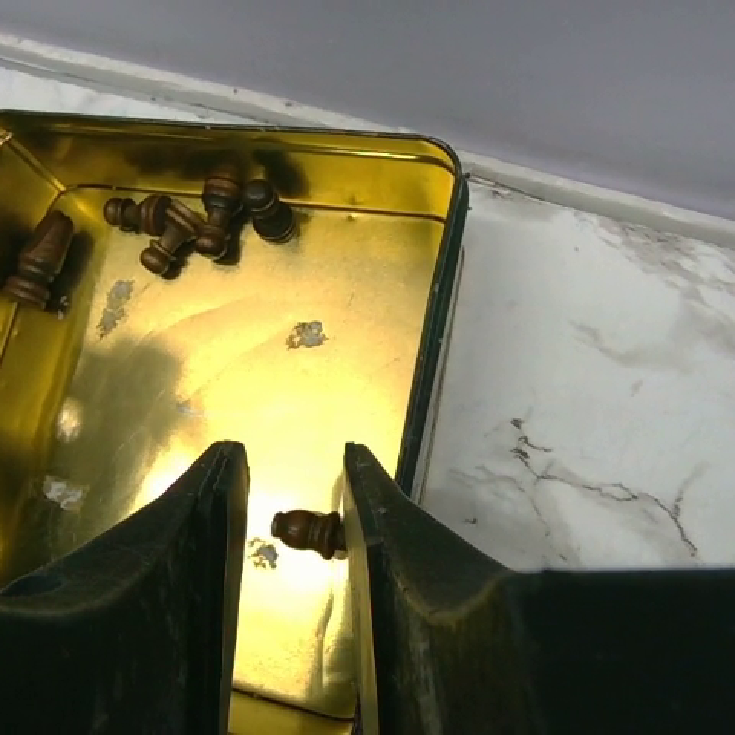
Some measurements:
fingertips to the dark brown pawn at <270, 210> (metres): 0.12
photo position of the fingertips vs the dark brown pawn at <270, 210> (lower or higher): lower
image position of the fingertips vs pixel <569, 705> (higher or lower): higher
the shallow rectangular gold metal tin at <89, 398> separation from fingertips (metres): 0.13
